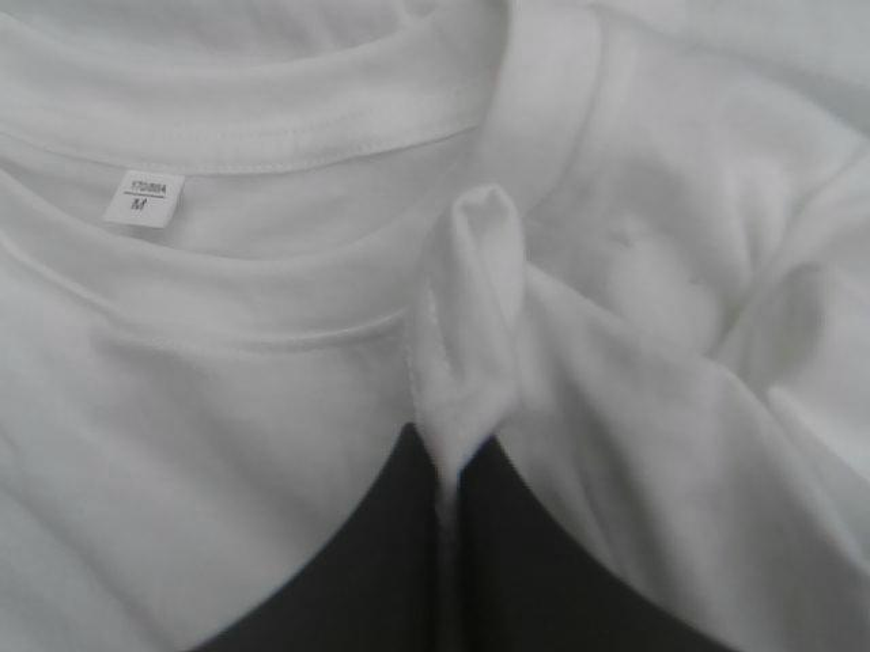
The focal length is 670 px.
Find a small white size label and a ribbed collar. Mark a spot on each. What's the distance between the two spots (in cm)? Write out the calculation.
Small white size label: at (143, 201), depth ≈ 16.8 cm
Ribbed collar: at (314, 129), depth ≈ 15.8 cm
Offset across the image ≈ 4.7 cm
Depth offset = 16.8 - 15.8 = 1.0 cm
Total distance = sqrt(offset across the image^2 + depth offset^2) = sqrt(4.7^2 + 1.0^2) = 4.8 cm
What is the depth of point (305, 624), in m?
0.064
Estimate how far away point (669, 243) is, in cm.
13.9
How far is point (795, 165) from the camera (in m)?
0.134
